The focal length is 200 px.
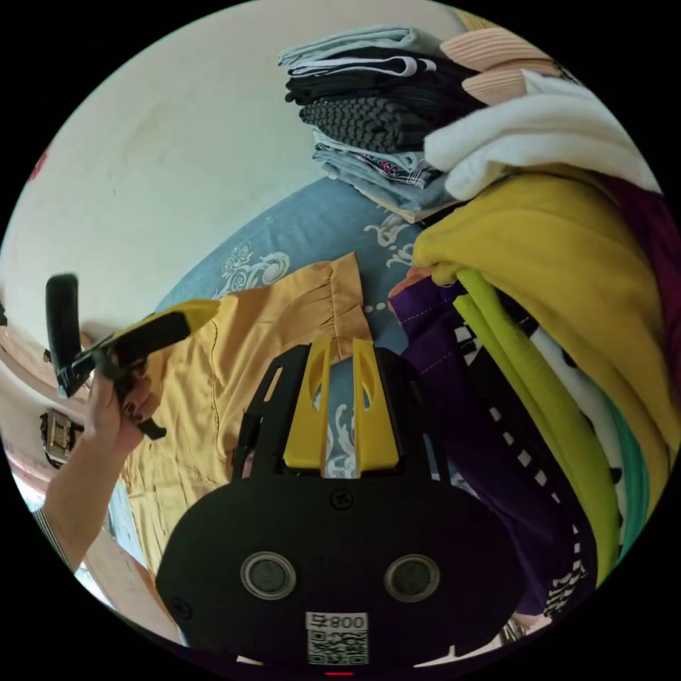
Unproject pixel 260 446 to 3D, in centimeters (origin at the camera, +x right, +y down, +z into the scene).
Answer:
(-2.9, 3.5, 6.2)

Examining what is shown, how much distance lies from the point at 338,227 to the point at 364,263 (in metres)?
0.14

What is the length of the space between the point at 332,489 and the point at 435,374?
0.351ft

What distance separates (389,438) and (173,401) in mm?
444

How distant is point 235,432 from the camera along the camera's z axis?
22.5 centimetres

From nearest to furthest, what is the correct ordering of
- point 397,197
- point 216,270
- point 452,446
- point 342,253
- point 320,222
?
point 452,446 < point 397,197 < point 342,253 < point 320,222 < point 216,270

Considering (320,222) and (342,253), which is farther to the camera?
(320,222)

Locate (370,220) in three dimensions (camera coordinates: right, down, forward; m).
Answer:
(0.051, -0.243, 0.337)

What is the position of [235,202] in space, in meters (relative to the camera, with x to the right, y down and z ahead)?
(-0.345, -0.463, 0.482)

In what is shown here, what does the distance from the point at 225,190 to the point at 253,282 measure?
388mm

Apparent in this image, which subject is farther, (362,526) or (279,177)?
(279,177)

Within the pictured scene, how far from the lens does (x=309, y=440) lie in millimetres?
66

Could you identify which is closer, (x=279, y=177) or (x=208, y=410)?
(x=208, y=410)

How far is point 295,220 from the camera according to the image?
445mm

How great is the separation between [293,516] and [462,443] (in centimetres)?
11.9

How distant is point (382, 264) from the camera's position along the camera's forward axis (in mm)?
278

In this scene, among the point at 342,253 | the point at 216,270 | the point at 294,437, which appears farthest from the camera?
the point at 216,270

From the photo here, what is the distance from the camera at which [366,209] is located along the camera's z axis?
0.36m

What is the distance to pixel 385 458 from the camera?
0.06 m

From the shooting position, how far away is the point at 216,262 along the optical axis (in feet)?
1.72

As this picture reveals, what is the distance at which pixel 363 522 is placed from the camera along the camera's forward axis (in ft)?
0.13

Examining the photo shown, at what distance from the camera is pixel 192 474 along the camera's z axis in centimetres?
22.3

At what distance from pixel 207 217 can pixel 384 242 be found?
1.952 ft
